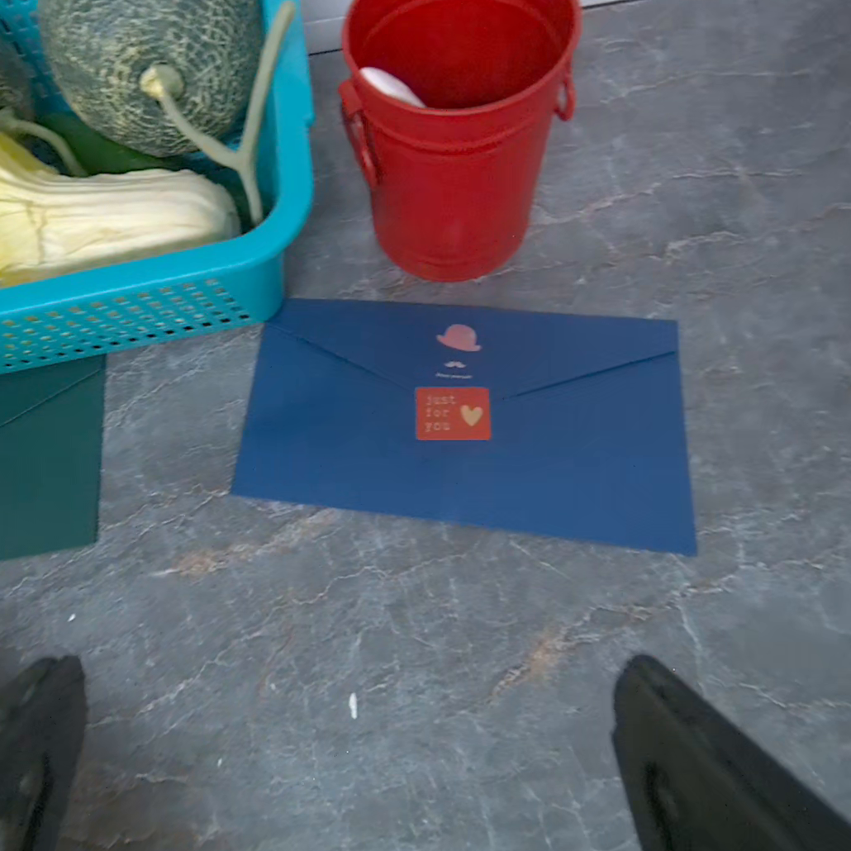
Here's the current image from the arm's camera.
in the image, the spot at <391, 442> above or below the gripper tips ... Above
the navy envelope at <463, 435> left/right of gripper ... Right
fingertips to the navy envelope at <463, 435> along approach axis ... 18 cm
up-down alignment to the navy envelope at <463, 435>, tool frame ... 7 cm down
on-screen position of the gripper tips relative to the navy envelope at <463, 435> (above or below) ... Below
